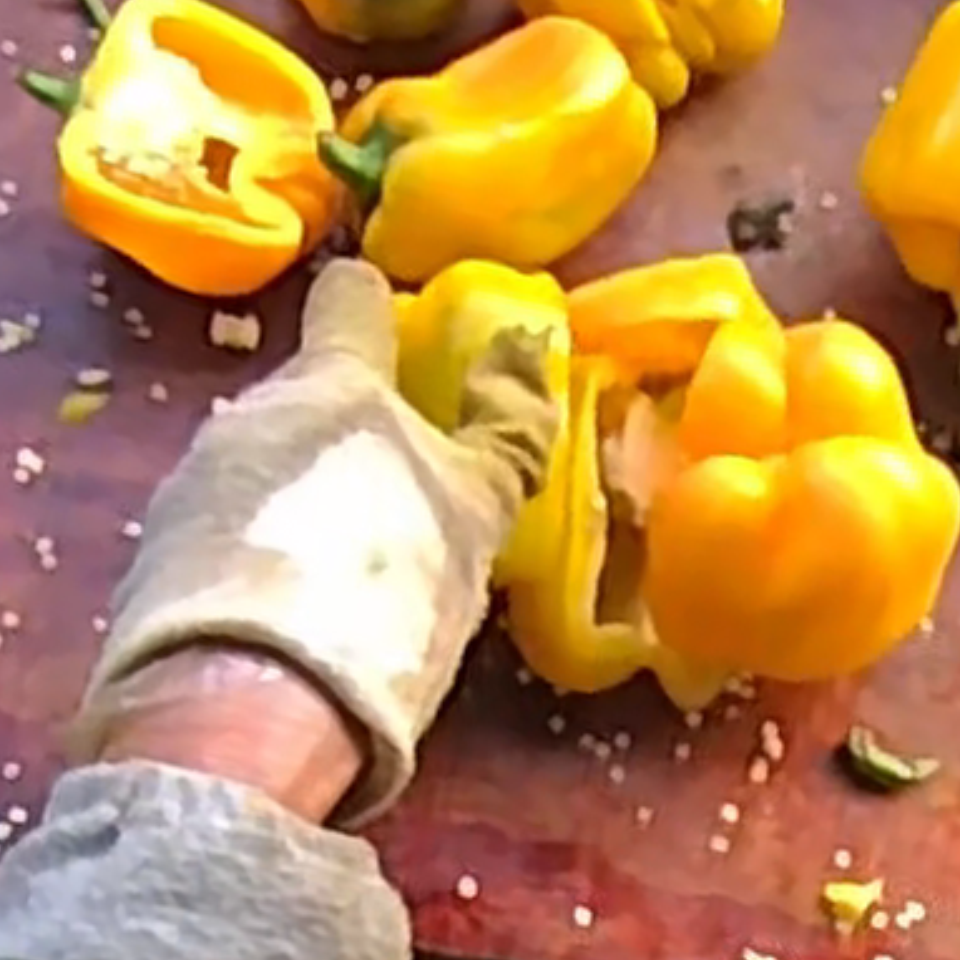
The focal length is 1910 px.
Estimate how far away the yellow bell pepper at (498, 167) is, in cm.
55.1
